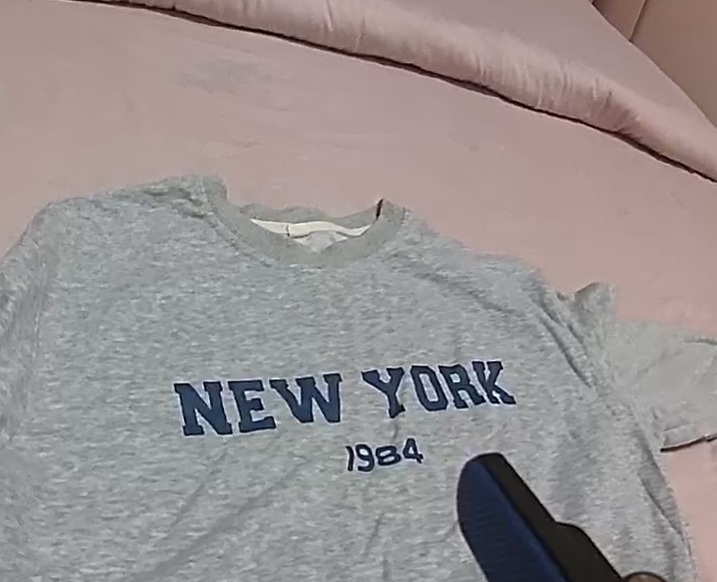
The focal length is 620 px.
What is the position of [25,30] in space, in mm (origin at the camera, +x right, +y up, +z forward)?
(-323, 269, 515)

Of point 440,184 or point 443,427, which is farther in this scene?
point 440,184

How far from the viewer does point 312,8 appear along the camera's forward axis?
0.657m

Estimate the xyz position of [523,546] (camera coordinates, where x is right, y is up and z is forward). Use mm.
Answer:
(29, -41, 93)

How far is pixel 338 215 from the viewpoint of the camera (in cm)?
46.8

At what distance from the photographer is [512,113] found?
2.494 feet

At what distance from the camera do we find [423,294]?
0.425m

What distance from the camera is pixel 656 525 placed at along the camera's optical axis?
0.347 meters

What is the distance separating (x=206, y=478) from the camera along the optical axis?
0.274 m

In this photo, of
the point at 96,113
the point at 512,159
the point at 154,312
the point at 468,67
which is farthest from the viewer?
the point at 468,67

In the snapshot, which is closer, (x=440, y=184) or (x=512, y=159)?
(x=440, y=184)

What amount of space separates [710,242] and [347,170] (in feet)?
1.797

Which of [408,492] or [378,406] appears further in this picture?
[378,406]

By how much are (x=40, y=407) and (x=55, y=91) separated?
315 mm

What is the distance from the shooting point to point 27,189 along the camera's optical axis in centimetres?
36.6

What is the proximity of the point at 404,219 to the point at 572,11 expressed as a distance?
936 millimetres

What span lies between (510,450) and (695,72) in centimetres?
158.2

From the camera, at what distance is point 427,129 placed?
2.080 ft

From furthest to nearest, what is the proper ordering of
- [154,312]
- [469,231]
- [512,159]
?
[512,159]
[469,231]
[154,312]

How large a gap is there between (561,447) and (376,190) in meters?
0.258

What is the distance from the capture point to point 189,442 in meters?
0.284

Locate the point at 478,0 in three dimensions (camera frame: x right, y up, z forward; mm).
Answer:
(213, 457, 903)

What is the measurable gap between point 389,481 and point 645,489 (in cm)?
19.0
